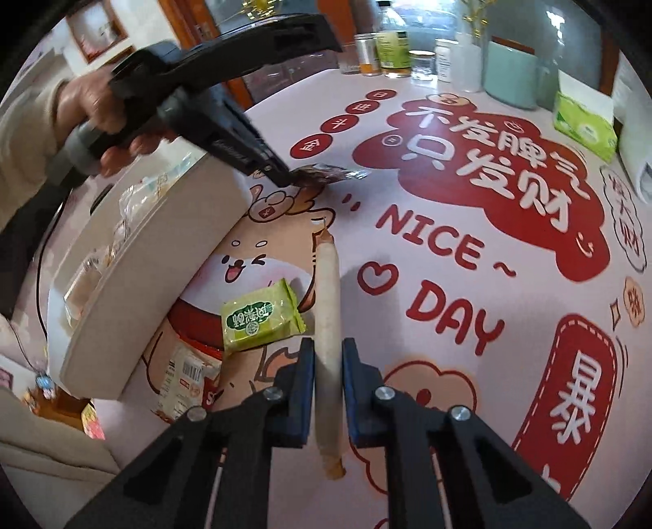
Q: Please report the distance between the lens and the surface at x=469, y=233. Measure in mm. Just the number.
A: 180
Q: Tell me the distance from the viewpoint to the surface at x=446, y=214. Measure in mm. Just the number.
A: 194
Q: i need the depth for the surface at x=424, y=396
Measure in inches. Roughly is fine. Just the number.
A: 5
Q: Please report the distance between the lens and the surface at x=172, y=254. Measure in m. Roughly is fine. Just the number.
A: 0.19
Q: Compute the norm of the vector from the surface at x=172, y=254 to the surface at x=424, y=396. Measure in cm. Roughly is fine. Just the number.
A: 23
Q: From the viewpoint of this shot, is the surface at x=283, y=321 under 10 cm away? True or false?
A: false
